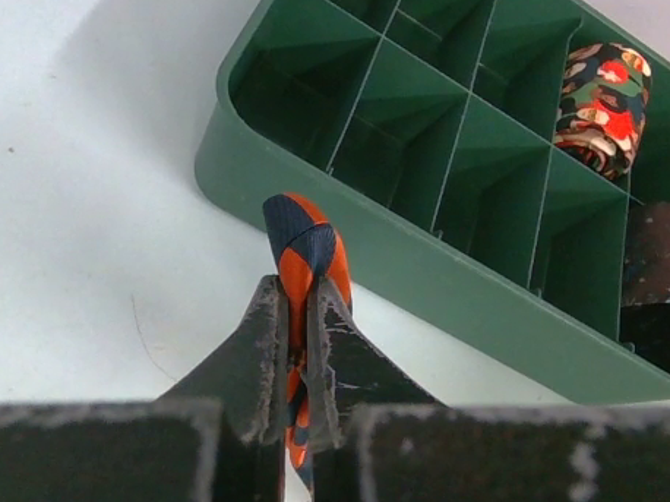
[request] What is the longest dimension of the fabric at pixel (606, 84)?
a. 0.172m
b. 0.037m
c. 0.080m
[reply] c
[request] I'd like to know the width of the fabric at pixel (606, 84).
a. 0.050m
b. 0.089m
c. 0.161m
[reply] a
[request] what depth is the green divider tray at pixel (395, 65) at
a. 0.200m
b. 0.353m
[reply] b
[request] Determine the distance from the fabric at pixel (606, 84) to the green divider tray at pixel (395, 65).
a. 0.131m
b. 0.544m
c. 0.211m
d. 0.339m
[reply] a
